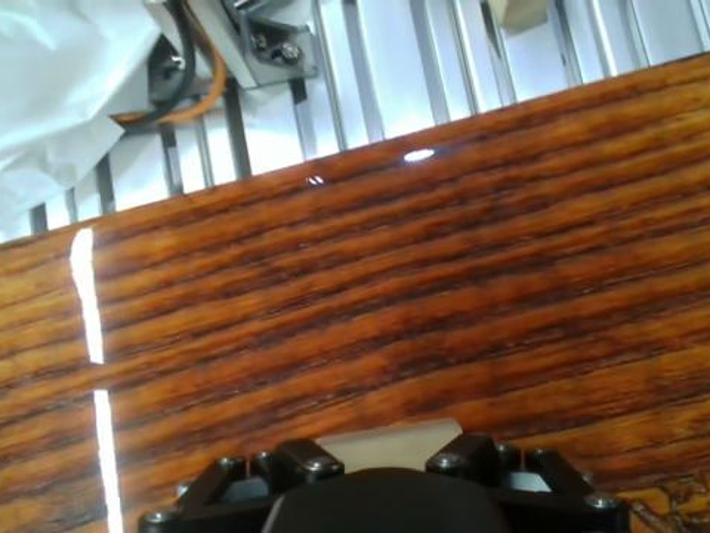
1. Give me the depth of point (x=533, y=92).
38.4 cm.
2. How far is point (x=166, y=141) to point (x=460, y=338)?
20.6 cm.
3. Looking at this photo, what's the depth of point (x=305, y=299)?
37.6 cm.
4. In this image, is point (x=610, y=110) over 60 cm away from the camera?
Nope.
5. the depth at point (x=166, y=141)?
40.0 cm.
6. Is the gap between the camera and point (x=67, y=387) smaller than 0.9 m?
Yep.
